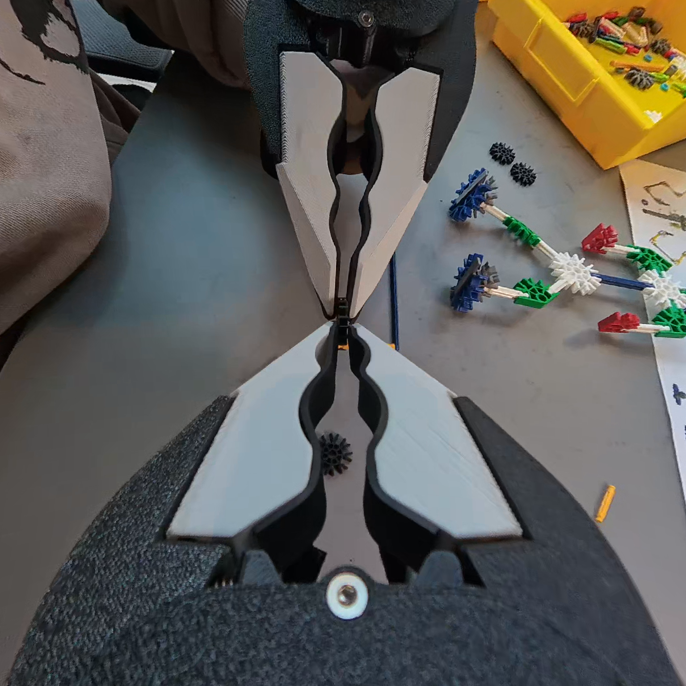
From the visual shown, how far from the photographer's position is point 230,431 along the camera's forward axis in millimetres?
84

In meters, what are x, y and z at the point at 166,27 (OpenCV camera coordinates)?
(-0.118, -0.208, 0.256)

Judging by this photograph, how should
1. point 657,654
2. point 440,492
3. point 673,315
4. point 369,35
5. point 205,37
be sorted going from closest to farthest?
point 657,654 → point 440,492 → point 369,35 → point 205,37 → point 673,315

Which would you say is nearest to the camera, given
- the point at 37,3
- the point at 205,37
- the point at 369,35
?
the point at 369,35

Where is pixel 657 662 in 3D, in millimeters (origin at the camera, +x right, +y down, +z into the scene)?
(43, 44, 46)

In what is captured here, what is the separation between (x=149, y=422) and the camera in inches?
7.32

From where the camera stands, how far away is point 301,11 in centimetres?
14.5

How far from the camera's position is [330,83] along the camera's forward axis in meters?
0.148

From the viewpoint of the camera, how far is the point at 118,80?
394 millimetres

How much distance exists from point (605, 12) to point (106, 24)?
21.83 inches

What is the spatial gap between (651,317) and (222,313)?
0.325 meters

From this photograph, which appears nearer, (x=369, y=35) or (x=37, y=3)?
(x=369, y=35)

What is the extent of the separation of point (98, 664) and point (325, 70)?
181 millimetres

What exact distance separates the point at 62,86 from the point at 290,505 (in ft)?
0.857

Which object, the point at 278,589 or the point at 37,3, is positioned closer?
the point at 278,589

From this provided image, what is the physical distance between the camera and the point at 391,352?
116 mm

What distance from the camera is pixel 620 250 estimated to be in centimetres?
29.5

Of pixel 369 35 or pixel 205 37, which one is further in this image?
pixel 205 37

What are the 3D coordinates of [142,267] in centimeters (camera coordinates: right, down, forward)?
(-12.0, -4.4, 22.0)

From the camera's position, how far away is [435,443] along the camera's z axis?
81 mm

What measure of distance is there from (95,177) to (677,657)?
41.7 cm

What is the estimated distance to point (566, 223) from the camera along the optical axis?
0.310 m

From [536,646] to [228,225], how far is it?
0.827 ft
